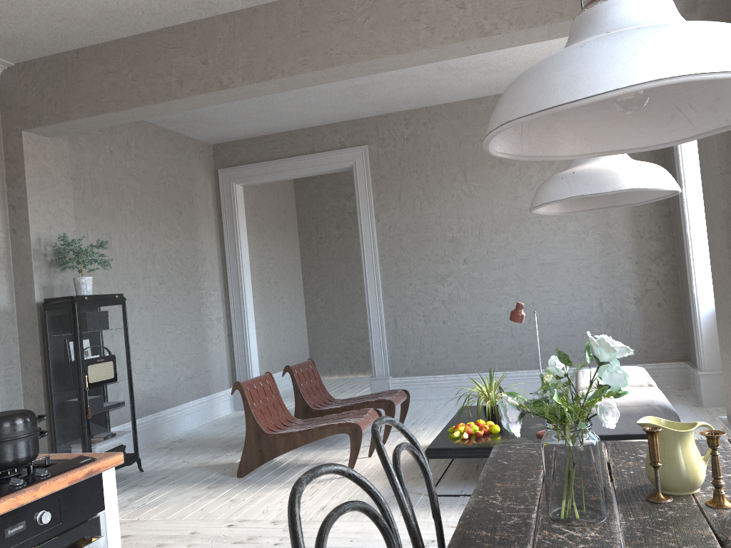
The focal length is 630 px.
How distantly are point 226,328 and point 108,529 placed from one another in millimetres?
5964

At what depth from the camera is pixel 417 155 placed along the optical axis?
23.4ft

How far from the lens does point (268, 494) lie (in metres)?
4.23

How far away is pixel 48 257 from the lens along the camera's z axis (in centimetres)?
499

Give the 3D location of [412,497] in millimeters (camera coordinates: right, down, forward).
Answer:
(124, 1376, 3887)

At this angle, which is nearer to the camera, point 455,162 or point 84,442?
point 84,442

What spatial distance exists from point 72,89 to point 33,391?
231 cm

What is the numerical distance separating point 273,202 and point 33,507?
312 inches

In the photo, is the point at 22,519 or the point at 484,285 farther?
the point at 484,285

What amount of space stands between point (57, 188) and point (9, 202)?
37 cm

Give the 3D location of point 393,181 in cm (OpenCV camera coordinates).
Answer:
(1, -105, 721)

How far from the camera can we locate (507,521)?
4.73 ft

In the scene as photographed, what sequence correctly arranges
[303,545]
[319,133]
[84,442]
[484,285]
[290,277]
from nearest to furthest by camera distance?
1. [303,545]
2. [84,442]
3. [484,285]
4. [319,133]
5. [290,277]

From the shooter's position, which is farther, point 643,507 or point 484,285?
point 484,285

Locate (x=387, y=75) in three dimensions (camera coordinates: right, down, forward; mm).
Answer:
(-45, -1871, 5951)

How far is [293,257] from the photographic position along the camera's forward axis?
9853mm

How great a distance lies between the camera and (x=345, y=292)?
9866 mm

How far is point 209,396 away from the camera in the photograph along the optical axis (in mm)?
7189

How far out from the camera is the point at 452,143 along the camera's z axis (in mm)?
7020

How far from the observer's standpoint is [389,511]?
148cm

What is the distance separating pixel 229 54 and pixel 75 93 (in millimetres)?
1306

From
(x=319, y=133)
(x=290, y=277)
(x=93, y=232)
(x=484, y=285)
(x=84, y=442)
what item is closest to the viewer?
(x=84, y=442)

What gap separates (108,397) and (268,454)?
1.36 meters
